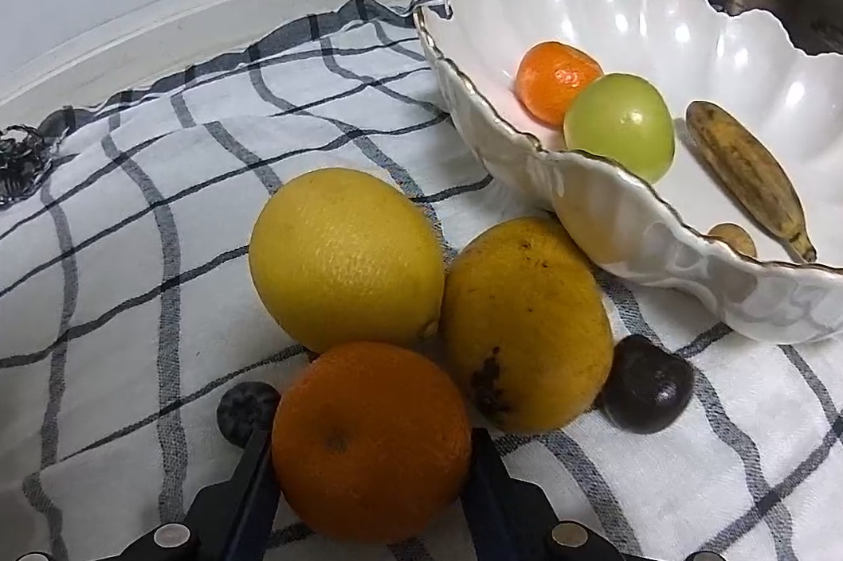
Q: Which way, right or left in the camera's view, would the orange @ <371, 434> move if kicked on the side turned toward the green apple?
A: Left.
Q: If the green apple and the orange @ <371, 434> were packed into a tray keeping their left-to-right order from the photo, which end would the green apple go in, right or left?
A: Right.
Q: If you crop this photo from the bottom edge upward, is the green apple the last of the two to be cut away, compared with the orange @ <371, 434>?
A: Yes.
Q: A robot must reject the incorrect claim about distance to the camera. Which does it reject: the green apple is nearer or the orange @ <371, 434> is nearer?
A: The green apple is nearer.
